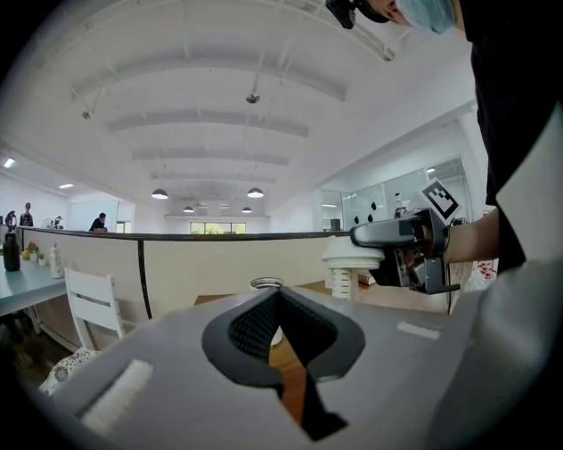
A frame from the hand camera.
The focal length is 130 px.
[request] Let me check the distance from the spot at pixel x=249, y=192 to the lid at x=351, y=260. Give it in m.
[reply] 4.22
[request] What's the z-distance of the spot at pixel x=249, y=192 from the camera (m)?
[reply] 4.09
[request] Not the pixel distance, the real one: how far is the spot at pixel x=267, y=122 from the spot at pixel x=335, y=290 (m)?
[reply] 3.80
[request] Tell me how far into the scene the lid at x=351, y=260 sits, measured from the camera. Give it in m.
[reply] 0.15
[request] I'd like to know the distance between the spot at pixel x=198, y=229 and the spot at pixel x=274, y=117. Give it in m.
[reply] 5.24
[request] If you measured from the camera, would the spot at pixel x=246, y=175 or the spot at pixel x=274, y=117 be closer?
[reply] spot at pixel x=274, y=117
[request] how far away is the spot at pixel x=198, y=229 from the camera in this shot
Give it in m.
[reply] 5.40
